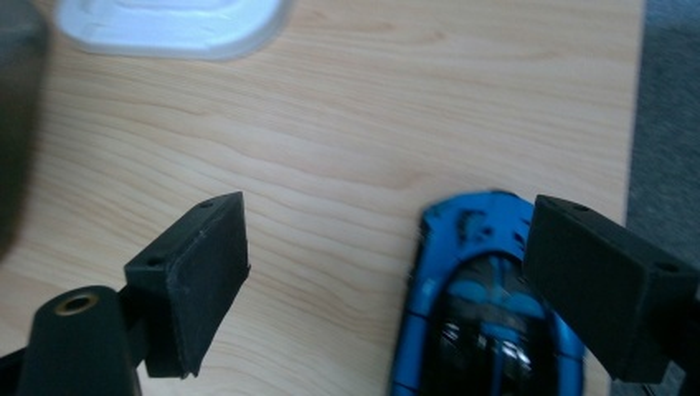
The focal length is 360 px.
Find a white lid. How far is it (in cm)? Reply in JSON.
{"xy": [172, 25], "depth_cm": 24.0}
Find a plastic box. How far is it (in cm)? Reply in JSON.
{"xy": [18, 108], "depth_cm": 23.6}
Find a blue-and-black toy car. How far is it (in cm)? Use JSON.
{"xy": [482, 304], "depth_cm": 12.8}
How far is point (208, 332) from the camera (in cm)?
7.7
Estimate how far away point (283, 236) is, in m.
0.177
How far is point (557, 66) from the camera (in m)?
0.200
